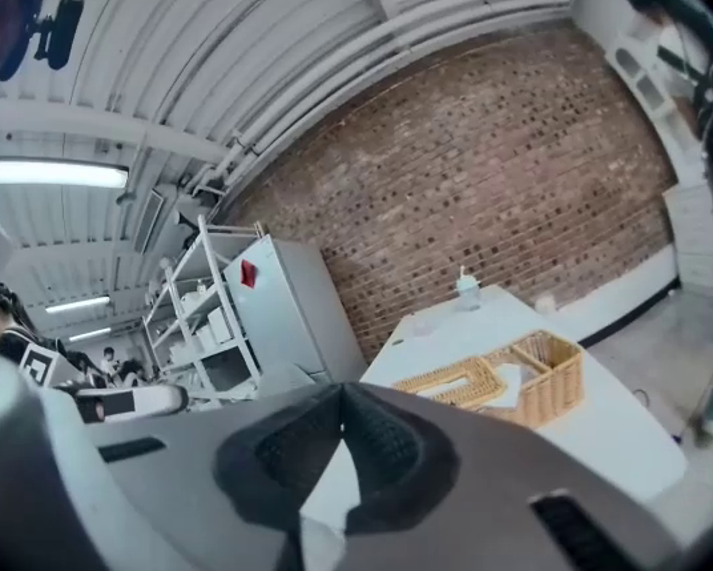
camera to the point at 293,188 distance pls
1.65 metres
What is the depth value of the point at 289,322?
1.09 metres
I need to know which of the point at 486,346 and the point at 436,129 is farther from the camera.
the point at 436,129
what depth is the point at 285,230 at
1.75 metres
